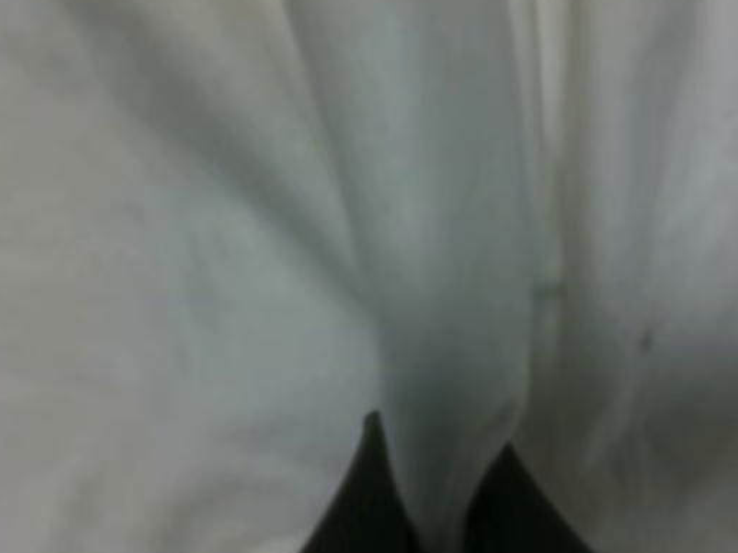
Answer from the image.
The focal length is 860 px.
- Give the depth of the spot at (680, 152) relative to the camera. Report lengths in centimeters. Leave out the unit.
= 12.4
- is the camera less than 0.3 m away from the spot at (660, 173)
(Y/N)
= Y
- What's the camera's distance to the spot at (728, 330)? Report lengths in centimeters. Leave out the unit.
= 13.1
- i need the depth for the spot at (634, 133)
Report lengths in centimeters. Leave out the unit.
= 12.5
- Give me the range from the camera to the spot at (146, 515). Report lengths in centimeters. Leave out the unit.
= 13.8
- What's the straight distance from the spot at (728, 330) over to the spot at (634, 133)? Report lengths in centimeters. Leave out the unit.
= 3.4
